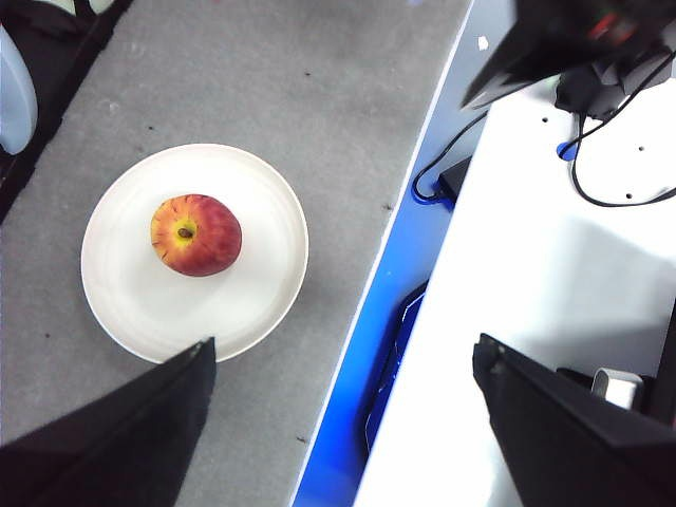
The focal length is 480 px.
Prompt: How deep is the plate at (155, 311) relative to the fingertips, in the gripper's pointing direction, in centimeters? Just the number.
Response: 26.8

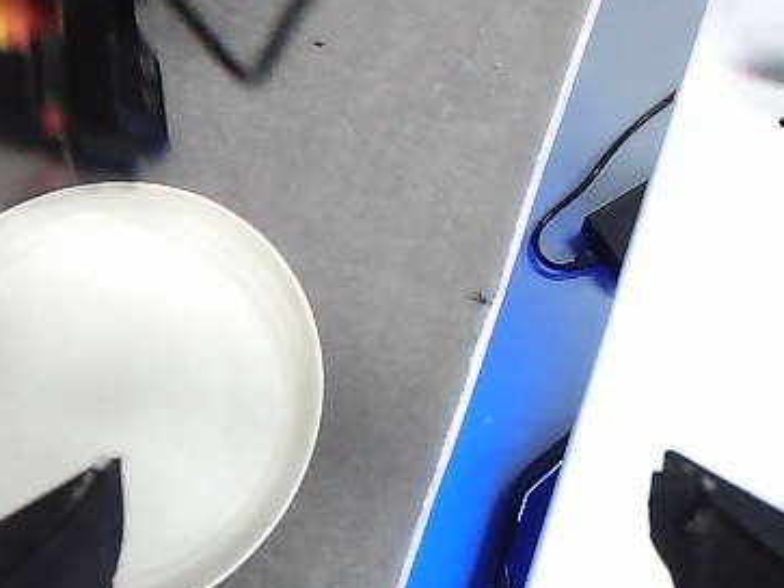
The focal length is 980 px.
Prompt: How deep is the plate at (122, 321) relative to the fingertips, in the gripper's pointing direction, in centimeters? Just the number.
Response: 31.2

